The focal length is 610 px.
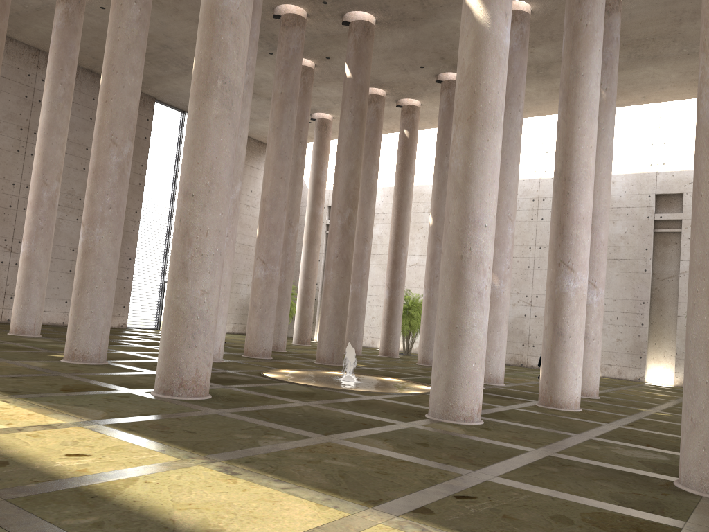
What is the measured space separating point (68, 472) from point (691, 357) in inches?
232

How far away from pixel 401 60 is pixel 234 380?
14136 millimetres

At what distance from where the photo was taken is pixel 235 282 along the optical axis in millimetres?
32328

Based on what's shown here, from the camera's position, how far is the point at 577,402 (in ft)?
39.5

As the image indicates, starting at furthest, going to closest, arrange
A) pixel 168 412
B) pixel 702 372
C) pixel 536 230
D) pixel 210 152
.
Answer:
pixel 536 230, pixel 210 152, pixel 168 412, pixel 702 372

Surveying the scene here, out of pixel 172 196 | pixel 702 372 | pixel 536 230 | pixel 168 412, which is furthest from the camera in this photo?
pixel 172 196

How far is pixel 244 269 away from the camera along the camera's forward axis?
32786 millimetres

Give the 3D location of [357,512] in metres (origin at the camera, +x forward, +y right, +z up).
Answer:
(4.44, 0.02, -1.78)

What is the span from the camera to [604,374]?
2441 cm

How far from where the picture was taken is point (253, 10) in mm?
15849

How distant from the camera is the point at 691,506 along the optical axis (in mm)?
5503

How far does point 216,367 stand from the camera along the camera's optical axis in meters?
13.8

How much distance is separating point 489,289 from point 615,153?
18.7 metres

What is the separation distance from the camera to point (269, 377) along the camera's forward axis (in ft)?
41.4

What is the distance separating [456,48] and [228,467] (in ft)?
58.6

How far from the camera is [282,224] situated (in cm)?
1807

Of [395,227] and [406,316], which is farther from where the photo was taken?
[406,316]

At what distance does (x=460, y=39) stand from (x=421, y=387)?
7.44 meters

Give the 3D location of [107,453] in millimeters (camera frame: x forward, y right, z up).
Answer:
(5419, -2178, -1653)

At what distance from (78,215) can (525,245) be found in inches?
744

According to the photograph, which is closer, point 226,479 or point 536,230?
point 226,479

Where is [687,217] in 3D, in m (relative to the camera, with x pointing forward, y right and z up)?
(23.40, 12.70, 1.86)

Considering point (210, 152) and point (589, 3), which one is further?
point (589, 3)
